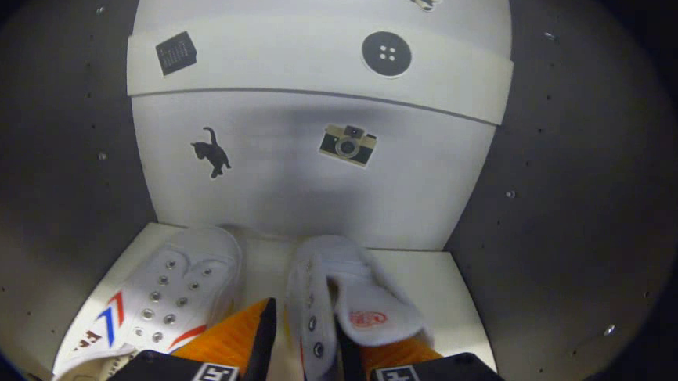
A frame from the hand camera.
(1) Measure how far the white crossband seen at (294, 59) and the white shoe cabinet seen at (427, 277) are from each other.
(A) 25 centimetres
(B) 6 centimetres
(C) 12 centimetres
Solution: A
(2) Using depth, how far is pixel (171, 116) from the white back wall seen at (309, 184)?
(A) 32 centimetres
(B) 15 centimetres
Solution: B
(3) Depth to the white back wall seen at (309, 184), please.
(A) 23 centimetres
(B) 15 centimetres
Solution: A
(4) What's the range from the camera to the white shoe cabinet seen at (427, 277)?
(A) 22 centimetres
(B) 44 centimetres
Solution: A
